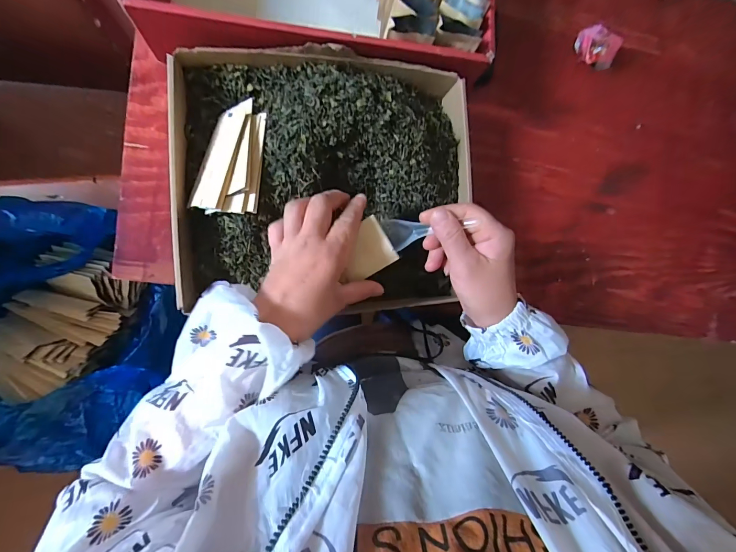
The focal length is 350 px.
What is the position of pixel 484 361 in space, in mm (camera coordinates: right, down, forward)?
(118, 87, 358)

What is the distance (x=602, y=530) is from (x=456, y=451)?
3.32 inches

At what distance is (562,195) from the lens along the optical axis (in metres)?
0.535

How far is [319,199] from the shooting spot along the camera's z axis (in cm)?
32.4

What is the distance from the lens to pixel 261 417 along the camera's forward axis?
26.5 centimetres

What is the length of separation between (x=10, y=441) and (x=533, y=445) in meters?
0.574

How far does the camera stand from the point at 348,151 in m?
0.389

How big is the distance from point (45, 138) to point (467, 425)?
4.067 feet

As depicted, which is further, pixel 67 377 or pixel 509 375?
pixel 67 377

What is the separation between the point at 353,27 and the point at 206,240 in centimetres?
35.0

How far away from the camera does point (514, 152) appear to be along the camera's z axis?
536 mm

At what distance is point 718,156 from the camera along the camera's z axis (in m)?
0.577

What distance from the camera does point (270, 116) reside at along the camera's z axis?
379 mm

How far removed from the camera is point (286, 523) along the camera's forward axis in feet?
0.644

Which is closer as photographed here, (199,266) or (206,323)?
(206,323)

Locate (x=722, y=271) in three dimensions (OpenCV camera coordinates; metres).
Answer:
(0.568, -0.007, 0.565)

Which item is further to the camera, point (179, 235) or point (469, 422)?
point (179, 235)

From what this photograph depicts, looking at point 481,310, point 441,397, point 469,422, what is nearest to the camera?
point 469,422

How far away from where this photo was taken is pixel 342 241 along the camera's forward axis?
31.5cm

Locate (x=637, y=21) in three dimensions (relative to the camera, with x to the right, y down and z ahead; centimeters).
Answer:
(45.1, -42.6, 59.1)

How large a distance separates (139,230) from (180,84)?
173 mm

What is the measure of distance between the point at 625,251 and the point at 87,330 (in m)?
0.814

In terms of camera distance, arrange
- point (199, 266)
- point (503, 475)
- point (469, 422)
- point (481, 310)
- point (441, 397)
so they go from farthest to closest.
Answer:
1. point (199, 266)
2. point (481, 310)
3. point (441, 397)
4. point (469, 422)
5. point (503, 475)
